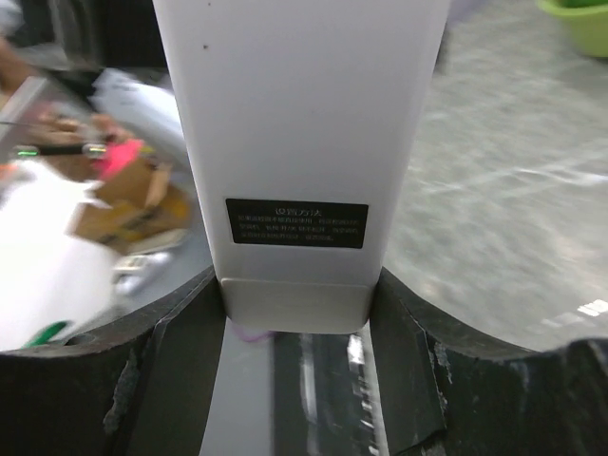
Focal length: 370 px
1. Give the depth of the surface at (x=446, y=348) relative to the camera. A rough figure will do.
~67 mm.
2. Give the depth of the surface at (x=141, y=375) relative to the camera. A rough figure will do.
~72 mm.
3. Give the depth of the surface at (x=317, y=275) relative to the camera. A rough figure will do.
~116 mm.
4. Give the depth of the surface at (x=35, y=252) relative to the camera. A rough figure will do.
~1264 mm.
5. Give the depth of the surface at (x=563, y=65) relative to the camera. A rough figure will do.
~427 mm.
6. Give the depth of the surface at (x=180, y=275) relative to the camera. A rough figure will do.
~691 mm.
7. Say the depth of the surface at (x=218, y=142). A rough figure will do.
~85 mm.
